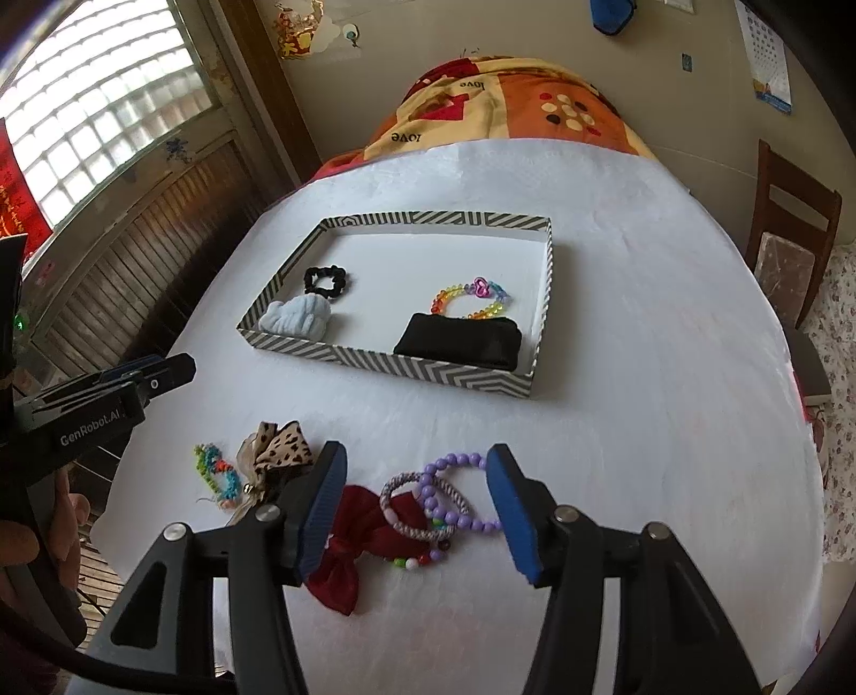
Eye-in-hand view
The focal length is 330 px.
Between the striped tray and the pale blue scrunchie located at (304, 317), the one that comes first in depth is the striped tray.
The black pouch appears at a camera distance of 10.4 in.
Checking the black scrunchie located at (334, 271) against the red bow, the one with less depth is the red bow.
